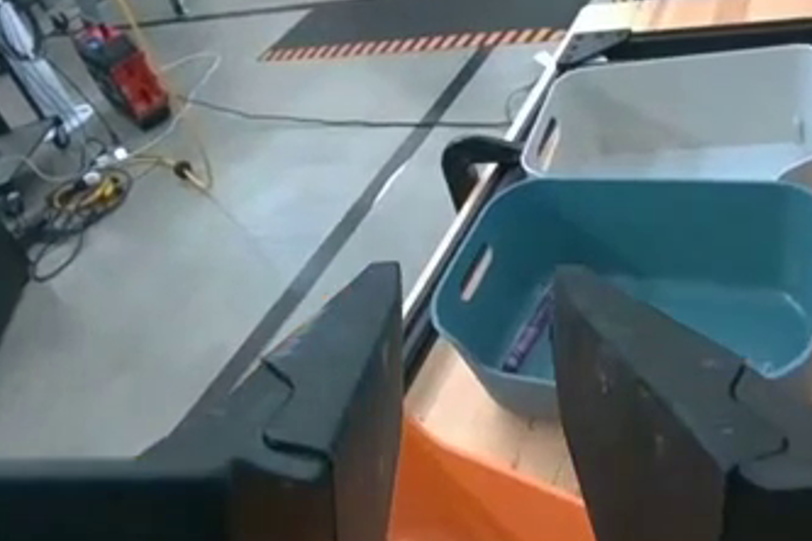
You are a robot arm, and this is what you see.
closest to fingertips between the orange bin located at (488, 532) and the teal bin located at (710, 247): the orange bin
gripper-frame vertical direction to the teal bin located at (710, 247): down
